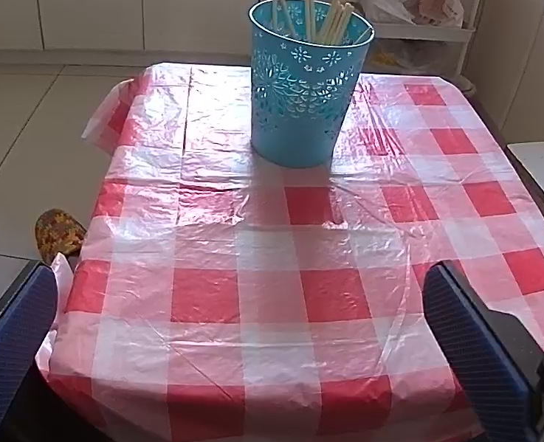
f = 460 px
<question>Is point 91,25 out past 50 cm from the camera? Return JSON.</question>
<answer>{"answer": true}</answer>
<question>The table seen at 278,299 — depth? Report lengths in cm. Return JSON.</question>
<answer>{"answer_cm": 40}</answer>
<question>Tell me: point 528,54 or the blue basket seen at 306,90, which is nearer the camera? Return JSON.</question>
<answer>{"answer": "blue basket seen at 306,90"}</answer>
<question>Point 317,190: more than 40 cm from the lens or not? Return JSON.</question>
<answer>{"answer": true}</answer>
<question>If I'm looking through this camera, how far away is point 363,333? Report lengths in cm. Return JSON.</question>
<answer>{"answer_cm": 38}</answer>
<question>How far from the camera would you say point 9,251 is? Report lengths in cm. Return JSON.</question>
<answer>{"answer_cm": 88}</answer>
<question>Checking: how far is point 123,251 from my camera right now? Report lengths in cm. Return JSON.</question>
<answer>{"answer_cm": 41}</answer>
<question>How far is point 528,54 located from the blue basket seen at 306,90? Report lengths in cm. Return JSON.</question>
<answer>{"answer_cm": 103}</answer>
